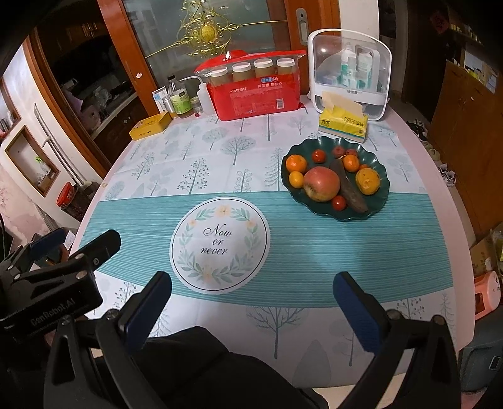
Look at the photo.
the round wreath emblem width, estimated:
20.5 cm
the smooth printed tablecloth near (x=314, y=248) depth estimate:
31.6 cm
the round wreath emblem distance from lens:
35.4 cm
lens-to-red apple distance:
31.3 cm
